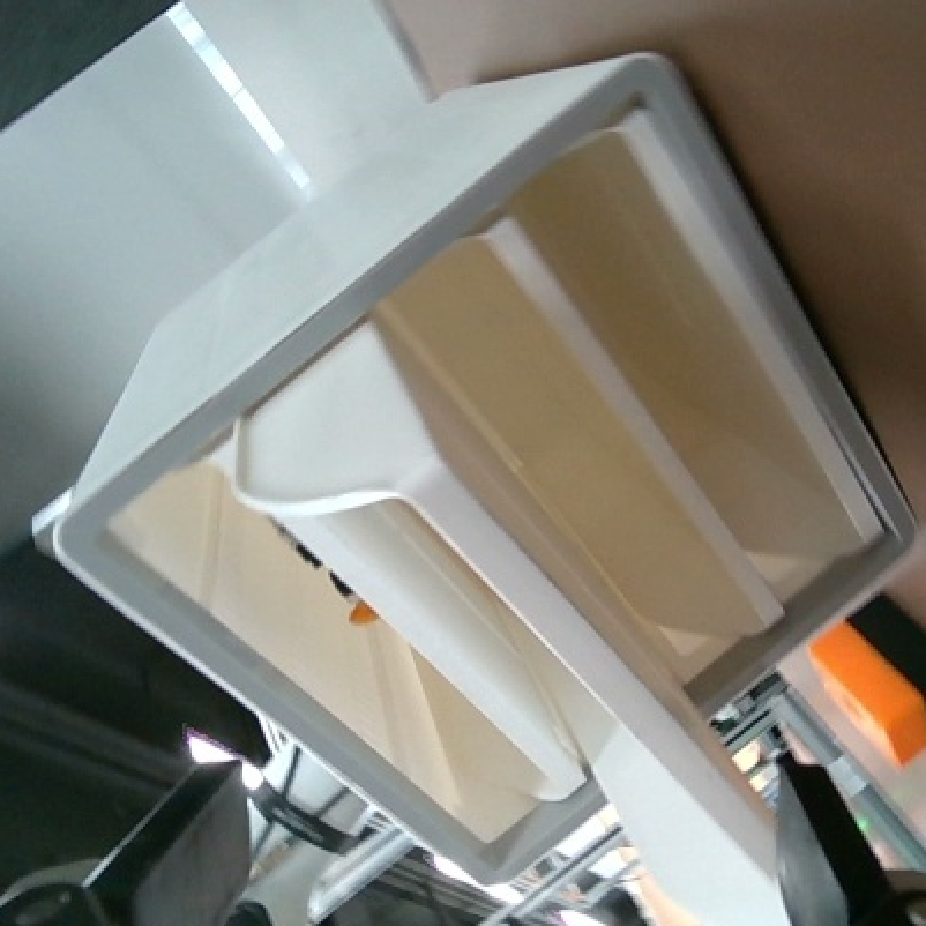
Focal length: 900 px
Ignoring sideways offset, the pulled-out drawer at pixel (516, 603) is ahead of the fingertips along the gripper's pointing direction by 9 cm.
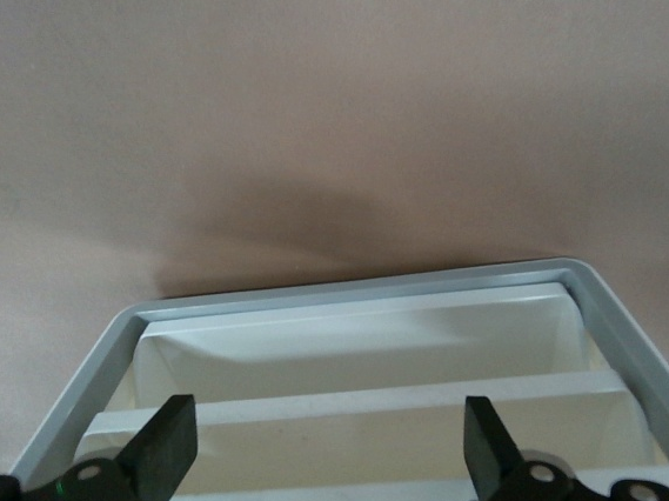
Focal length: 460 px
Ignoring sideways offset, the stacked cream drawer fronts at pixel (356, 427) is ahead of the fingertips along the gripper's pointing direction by 4 cm.
